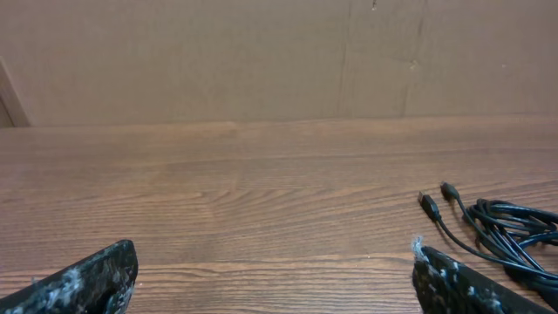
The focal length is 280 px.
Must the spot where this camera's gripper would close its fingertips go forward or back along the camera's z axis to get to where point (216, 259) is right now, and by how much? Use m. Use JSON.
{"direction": "forward", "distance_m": 0.204}

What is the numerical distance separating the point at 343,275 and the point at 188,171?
28.2 centimetres

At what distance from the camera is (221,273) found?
28.4 cm

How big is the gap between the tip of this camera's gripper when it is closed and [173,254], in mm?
249

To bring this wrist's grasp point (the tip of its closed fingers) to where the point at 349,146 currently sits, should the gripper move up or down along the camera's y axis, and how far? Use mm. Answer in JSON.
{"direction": "up", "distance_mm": 54}

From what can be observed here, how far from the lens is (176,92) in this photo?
1.933ft

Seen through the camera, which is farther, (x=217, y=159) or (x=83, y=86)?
(x=83, y=86)

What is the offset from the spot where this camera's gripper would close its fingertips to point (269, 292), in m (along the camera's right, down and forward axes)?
(-0.009, 0.093, 0.170)

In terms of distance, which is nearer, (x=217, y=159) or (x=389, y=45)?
(x=217, y=159)

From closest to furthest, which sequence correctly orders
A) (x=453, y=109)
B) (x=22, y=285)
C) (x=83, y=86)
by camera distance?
(x=22, y=285) < (x=83, y=86) < (x=453, y=109)

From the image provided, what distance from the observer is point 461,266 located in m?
0.078

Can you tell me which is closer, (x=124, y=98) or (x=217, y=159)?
(x=217, y=159)

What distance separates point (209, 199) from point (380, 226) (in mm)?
223

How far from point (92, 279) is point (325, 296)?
0.232 meters

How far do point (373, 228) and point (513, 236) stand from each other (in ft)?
0.486

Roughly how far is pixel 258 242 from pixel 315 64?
15.47 inches

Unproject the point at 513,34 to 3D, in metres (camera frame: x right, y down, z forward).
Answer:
(0.466, -0.246, 0.561)

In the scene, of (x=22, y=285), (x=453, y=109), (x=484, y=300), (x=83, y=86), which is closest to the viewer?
(x=484, y=300)

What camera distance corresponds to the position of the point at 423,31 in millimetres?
552

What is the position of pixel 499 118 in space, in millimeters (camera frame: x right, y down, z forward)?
(481, -86, 616)

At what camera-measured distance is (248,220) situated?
0.351 metres

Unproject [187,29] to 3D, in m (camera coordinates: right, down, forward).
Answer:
(-0.176, -0.242, 0.532)

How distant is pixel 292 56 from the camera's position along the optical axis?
0.564 meters

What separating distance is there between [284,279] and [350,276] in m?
0.065

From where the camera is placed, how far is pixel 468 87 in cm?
61.0

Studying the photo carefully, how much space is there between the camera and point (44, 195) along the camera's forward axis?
39.8 cm

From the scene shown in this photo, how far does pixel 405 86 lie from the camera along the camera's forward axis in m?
0.603
